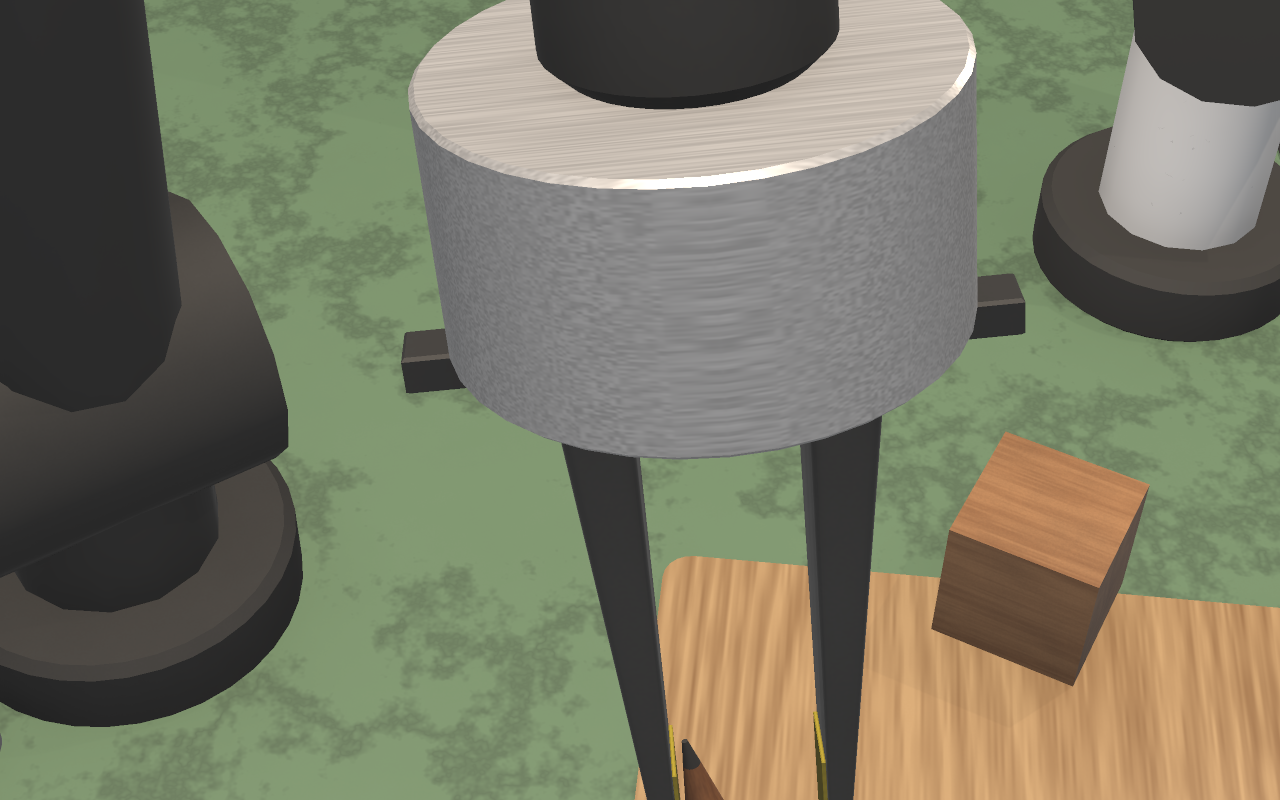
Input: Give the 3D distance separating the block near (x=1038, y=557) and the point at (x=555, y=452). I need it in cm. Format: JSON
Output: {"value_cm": 21.5}
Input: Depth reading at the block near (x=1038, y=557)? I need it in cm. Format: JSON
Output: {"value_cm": 73.7}
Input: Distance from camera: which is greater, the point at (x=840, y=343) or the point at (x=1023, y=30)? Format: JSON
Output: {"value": "point at (x=1023, y=30)"}
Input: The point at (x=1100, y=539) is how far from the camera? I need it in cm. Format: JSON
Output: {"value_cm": 74.4}
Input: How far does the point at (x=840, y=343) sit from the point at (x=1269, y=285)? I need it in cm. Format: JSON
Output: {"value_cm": 67.8}
